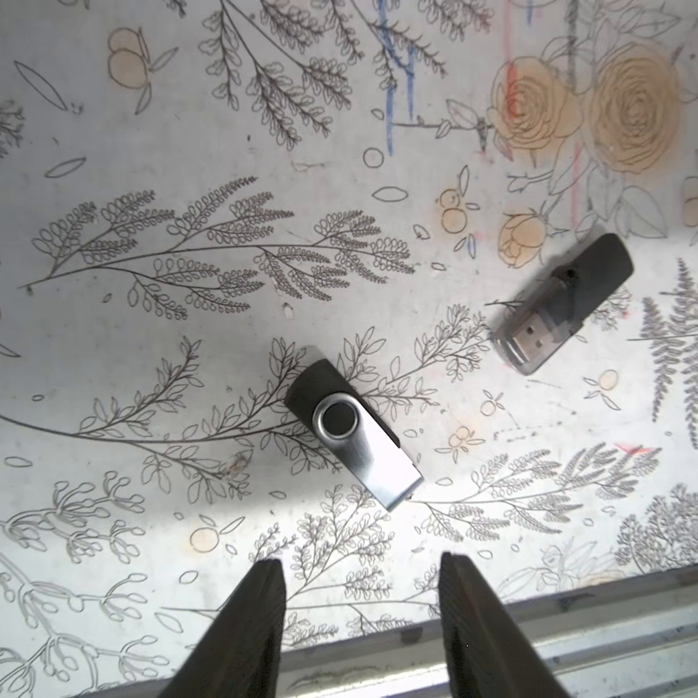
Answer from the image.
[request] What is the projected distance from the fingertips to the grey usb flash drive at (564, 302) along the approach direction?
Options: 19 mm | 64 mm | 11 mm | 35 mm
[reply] 64 mm
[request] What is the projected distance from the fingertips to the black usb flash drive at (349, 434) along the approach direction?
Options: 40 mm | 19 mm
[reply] 40 mm
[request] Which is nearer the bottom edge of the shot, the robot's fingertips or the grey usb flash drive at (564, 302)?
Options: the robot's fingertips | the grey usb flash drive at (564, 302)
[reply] the robot's fingertips
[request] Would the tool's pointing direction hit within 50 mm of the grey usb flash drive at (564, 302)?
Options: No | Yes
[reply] No
